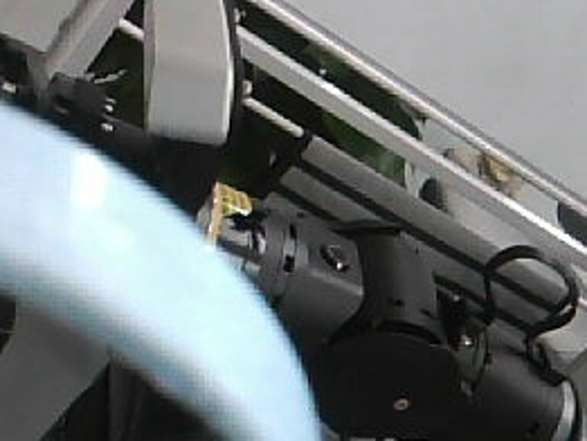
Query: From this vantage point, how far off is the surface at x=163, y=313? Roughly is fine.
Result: 8 cm.
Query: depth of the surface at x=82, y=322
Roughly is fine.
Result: 7 cm.
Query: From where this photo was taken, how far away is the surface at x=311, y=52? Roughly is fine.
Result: 104 cm.
